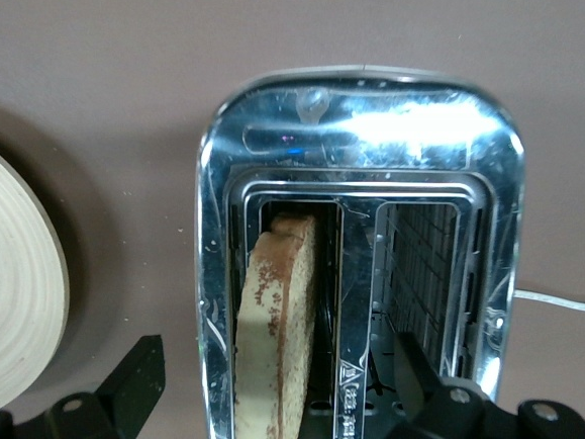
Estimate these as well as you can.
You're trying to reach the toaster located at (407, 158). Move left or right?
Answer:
right
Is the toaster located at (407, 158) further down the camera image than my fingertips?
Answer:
no
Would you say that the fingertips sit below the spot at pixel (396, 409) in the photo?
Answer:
no
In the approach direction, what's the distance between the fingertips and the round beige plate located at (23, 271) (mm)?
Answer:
approx. 182 millimeters
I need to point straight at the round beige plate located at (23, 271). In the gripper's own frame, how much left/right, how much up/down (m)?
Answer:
left 0.24 meters / down 0.03 meters
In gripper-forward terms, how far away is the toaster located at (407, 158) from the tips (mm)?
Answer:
approx. 11 millimeters
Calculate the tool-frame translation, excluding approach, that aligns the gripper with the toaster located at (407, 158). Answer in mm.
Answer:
right 54 millimeters / up 76 millimeters
